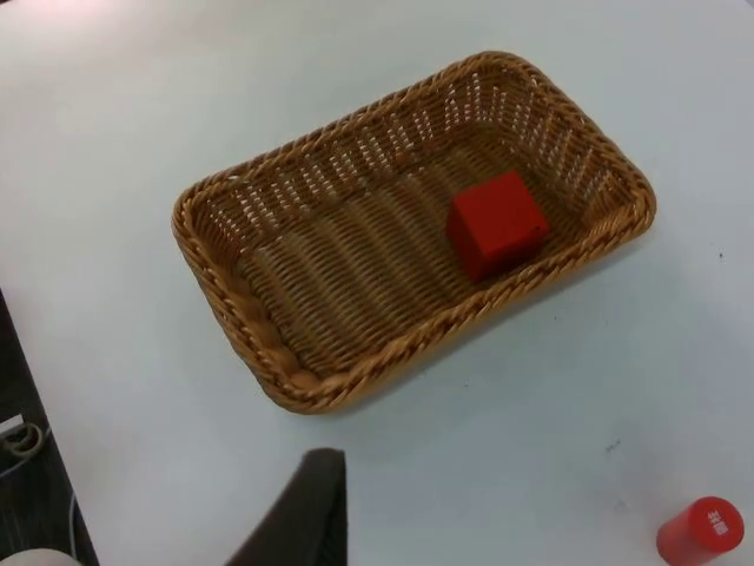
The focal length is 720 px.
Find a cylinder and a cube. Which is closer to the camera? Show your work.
Cylinder: at (701, 530), depth: about 38.2 cm
Cube: at (497, 222), depth: about 48.1 cm
Depths: 38.2 < 48.1
Closer to the camera: cylinder
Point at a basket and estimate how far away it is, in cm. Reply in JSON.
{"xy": [237, 301], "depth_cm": 46.6}
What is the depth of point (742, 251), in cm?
54.2
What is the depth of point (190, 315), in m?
0.53
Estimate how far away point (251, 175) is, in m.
0.51
